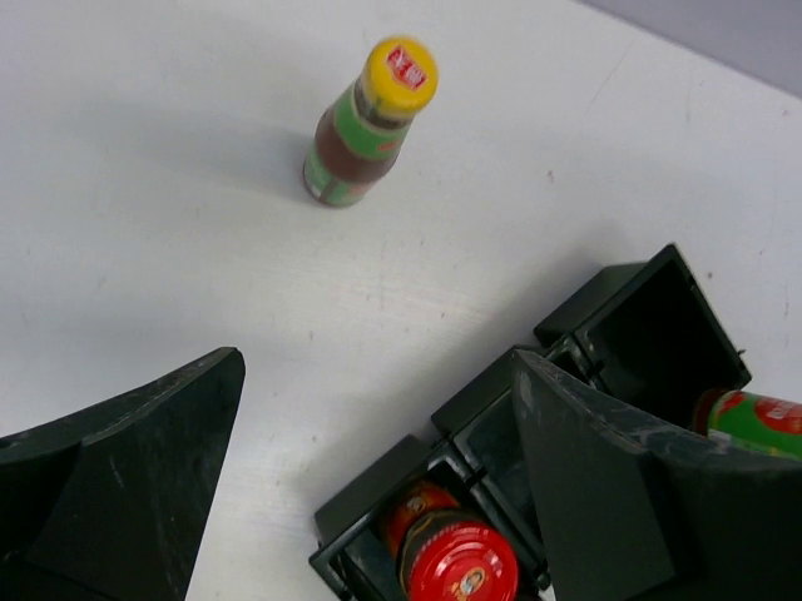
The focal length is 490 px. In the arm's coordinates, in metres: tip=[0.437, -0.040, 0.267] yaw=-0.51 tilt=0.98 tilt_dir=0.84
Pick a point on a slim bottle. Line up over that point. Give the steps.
Slim bottle: at (364, 128)
Where the gripper would land: (291, 343)
Gap right in the picture: about 0.019 m
Gap up in the picture: about 0.111 m
Picture right, in the arm's axes = (cos(yaw), sin(yaw)) = (cos(-0.51), sin(-0.51)) = (0.873, -0.488)
Picture up, in the arm's axes = (-sin(yaw), cos(yaw)) = (0.488, 0.873)
Move = gap right * picture right + gap up * picture up = 0.019 * (0.873, -0.488) + 0.111 * (0.488, 0.873) = (0.071, 0.088) m
Target = tip + move = (0.437, -0.040) + (0.071, 0.088) = (0.508, 0.048) m
Length of the move = sqrt(0.071^2 + 0.088^2) = 0.113 m
Lined up before moving (within 0.02 m)? 0.113 >= 0.02, so no
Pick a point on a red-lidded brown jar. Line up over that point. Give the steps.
Red-lidded brown jar: at (453, 557)
Where the gripper would land: (291, 343)
Gap right in the picture: about 0.076 m
Gap up in the picture: about -0.117 m
Picture right, in the arm's axes = (cos(yaw), sin(yaw)) = (cos(-0.51), sin(-0.51)) = (0.873, -0.488)
Picture up, in the arm's axes = (-sin(yaw), cos(yaw)) = (0.488, 0.873)
Move = gap right * picture right + gap up * picture up = 0.076 * (0.873, -0.488) + (-0.117) * (0.488, 0.873) = (0.009, -0.139) m
Target = tip + move = (0.437, -0.040) + (0.009, -0.139) = (0.446, -0.179) m
Length of the move = sqrt(0.009^2 + (-0.139)^2) = 0.139 m
Lined up before moving (within 0.02 m)? 0.139 >= 0.02, so no
